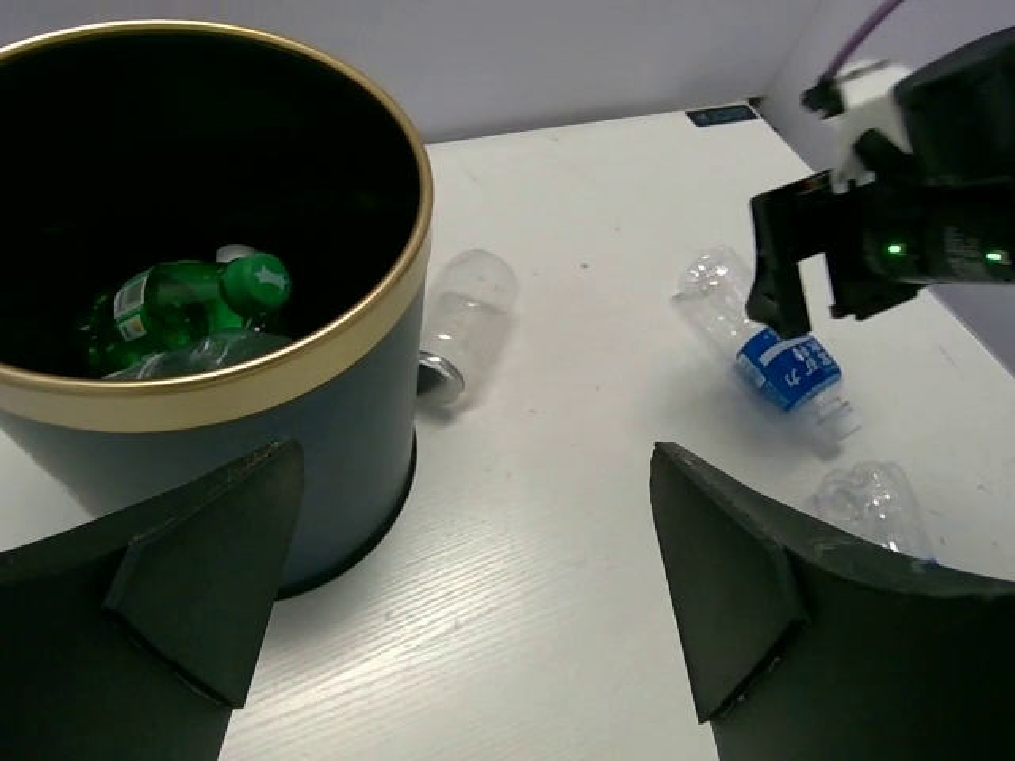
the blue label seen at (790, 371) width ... 6 cm
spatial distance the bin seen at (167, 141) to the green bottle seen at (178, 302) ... 10 cm
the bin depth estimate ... 35 cm
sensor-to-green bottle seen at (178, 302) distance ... 33 cm
